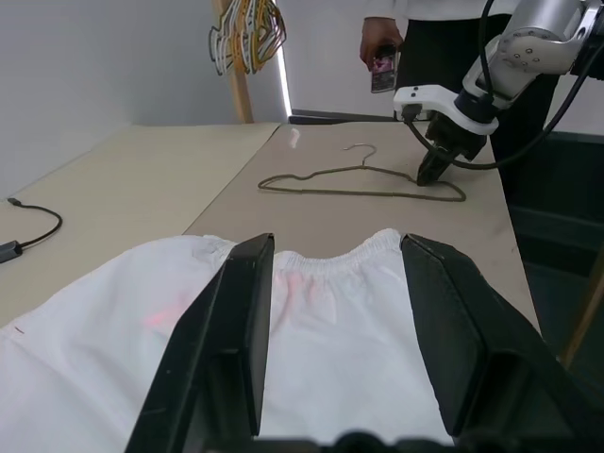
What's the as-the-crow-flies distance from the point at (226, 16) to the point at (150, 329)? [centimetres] Just about 62.1 centimetres.
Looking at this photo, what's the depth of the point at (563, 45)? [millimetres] Around 329 millimetres.
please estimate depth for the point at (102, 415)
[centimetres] Roughly 28.7 centimetres.
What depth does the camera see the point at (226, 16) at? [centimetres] Maybe 71.3 centimetres.
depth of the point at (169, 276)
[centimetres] Close to 40.1 centimetres.
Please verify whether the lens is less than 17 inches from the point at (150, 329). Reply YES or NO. YES
